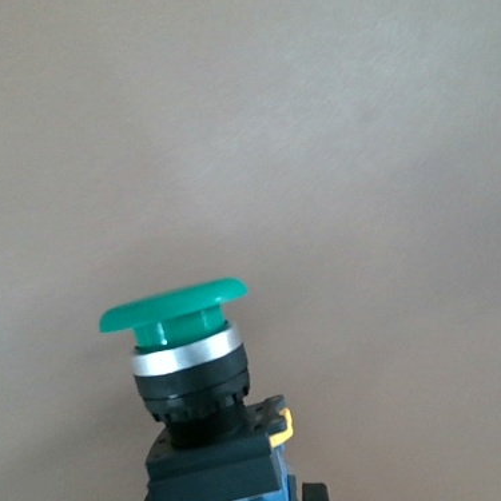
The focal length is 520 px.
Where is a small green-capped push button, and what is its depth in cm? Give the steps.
Location: (169, 319)
Endpoints: (169, 291), (182, 344)
Span in the image = √((182 - 169)² + (344 - 291)²) = 55 px
True span ≈ 1.3 cm
Depth = focal length · true span / span in the image = 520 · 1.3 / 55 = 12.3 cm
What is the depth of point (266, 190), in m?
0.28
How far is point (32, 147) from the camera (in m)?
0.27
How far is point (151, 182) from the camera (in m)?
0.28
